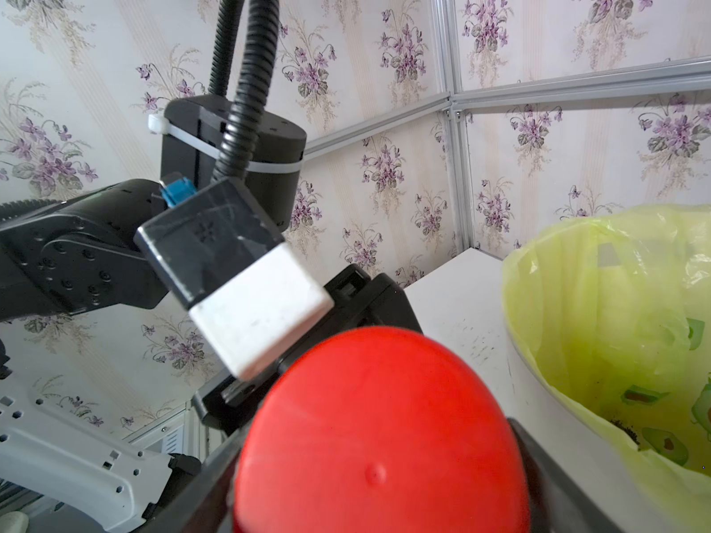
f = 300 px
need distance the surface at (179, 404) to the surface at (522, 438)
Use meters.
0.790 meters
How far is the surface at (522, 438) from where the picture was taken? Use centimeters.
7.9 centimeters
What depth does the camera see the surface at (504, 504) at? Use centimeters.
5.8 centimeters
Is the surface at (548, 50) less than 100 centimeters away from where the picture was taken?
yes
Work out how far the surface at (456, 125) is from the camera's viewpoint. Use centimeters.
72.4 centimeters
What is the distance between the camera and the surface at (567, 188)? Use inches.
22.4 inches
